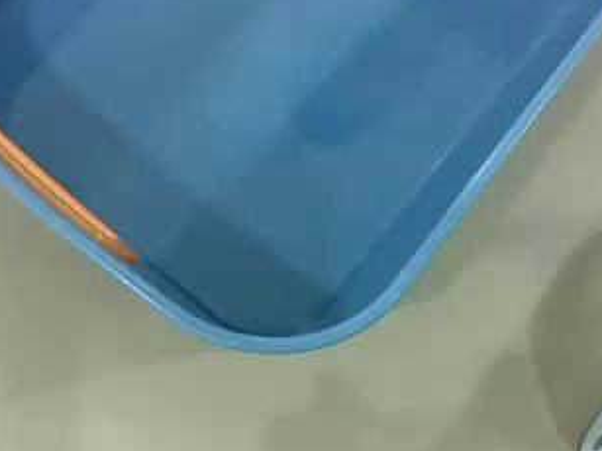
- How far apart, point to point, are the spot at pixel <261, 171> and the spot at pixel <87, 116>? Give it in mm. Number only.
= 73
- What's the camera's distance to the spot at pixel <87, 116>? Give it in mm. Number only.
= 269
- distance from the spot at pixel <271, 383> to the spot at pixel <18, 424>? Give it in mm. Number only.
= 98
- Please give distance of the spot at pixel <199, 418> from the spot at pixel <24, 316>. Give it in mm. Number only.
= 77
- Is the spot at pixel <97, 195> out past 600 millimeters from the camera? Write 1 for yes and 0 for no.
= 0
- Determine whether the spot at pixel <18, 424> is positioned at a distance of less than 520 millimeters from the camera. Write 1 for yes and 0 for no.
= 1
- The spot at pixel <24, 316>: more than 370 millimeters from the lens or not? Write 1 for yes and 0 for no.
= 0
